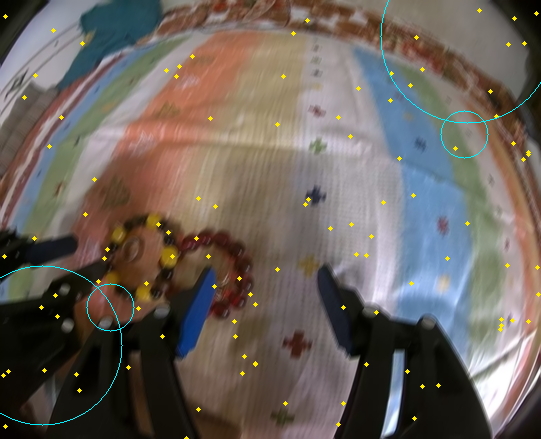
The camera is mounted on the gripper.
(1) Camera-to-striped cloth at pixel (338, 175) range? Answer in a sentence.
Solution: I'd say 17.2 centimeters.
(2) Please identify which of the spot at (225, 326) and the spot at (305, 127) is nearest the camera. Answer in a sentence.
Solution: Pretty sure it's the spot at (225, 326).
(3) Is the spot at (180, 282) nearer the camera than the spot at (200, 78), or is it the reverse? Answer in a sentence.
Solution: The spot at (180, 282) is nearer the lens.
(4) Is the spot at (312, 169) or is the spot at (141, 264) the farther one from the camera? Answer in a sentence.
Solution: I think the spot at (312, 169).
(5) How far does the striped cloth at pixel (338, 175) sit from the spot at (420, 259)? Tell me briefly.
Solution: Straight line: 10.6 centimeters.
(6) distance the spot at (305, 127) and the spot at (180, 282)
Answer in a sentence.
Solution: They're about 18.2 centimeters apart.
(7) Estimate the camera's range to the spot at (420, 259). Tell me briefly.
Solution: Looks like 14.4 centimeters.
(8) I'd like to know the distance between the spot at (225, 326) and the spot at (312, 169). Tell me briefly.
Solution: Best guess: 14.3 centimeters.
